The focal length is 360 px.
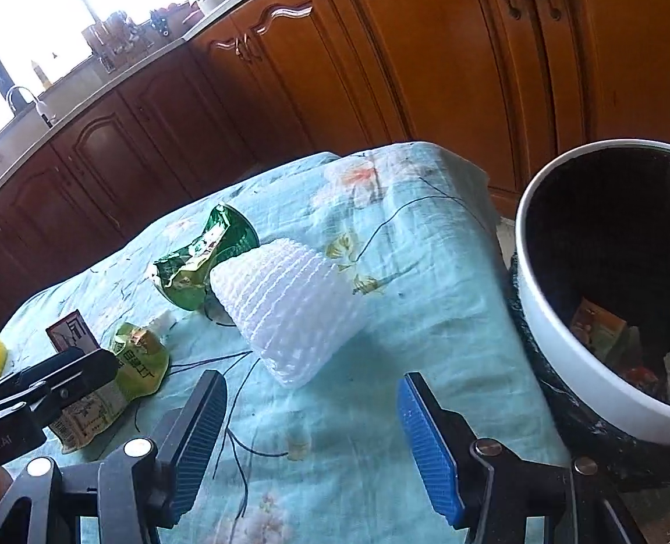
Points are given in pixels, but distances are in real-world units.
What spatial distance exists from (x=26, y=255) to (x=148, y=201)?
1.932ft

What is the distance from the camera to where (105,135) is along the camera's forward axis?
45.07 inches

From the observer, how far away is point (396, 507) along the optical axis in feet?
0.404

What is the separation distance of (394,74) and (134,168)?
1099mm

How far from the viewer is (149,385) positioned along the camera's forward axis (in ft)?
0.757

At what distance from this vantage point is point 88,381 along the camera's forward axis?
15.1 centimetres

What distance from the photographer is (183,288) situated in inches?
9.80

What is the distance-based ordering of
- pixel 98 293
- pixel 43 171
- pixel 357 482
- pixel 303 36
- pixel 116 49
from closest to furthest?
1. pixel 357 482
2. pixel 98 293
3. pixel 303 36
4. pixel 43 171
5. pixel 116 49

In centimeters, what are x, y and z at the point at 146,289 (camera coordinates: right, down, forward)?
(-19.5, 1.7, 33.7)

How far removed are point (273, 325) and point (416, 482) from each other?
92 mm

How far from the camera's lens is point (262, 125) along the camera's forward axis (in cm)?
130.7

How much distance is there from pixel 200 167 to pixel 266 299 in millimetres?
1477

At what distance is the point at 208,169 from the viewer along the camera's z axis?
1470mm

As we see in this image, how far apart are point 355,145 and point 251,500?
100.9 cm

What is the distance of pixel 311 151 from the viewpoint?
1.212m

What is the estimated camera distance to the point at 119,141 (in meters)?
1.189

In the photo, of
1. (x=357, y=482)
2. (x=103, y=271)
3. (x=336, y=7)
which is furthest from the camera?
(x=336, y=7)

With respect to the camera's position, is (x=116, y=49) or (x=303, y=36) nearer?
(x=303, y=36)

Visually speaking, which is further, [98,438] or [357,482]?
[98,438]

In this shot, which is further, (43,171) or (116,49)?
(116,49)

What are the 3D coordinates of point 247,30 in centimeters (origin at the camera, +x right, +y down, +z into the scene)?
(-26.0, -76.6, 92.2)

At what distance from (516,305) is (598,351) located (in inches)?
4.57

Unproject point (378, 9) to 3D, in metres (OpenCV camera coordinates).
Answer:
(0.101, -0.554, 0.605)
